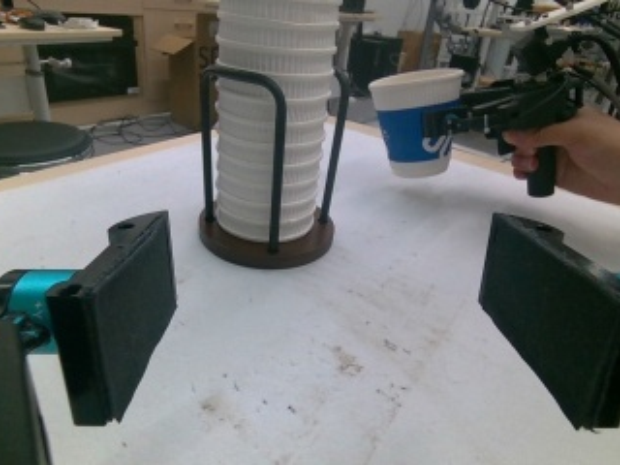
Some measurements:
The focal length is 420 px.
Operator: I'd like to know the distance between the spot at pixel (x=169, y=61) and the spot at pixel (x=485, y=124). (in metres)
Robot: Between the spot at pixel (x=169, y=61) and the spot at pixel (x=485, y=124), the distance is 2.694 metres.
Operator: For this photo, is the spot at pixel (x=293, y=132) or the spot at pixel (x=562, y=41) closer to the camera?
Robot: Of the spot at pixel (x=562, y=41) and the spot at pixel (x=293, y=132), the one nearer the lens is the spot at pixel (x=293, y=132).
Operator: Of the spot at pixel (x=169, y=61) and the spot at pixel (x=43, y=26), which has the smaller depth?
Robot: For the spot at pixel (x=169, y=61) versus the spot at pixel (x=43, y=26), closer to the camera is the spot at pixel (x=43, y=26).
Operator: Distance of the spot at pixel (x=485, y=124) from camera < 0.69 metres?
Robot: yes
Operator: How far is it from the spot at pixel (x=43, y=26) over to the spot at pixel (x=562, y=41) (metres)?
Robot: Measured in 3D, the distance from the spot at pixel (x=43, y=26) to the spot at pixel (x=562, y=41) is 1.502 metres.
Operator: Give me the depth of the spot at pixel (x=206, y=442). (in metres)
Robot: The camera's distance to the spot at pixel (x=206, y=442) comes out to 0.180 metres.
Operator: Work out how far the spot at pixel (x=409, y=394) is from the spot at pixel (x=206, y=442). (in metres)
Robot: Straight-line distance, the spot at pixel (x=409, y=394) to the spot at pixel (x=206, y=442): 0.103 metres.
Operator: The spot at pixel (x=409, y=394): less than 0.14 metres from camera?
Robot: no
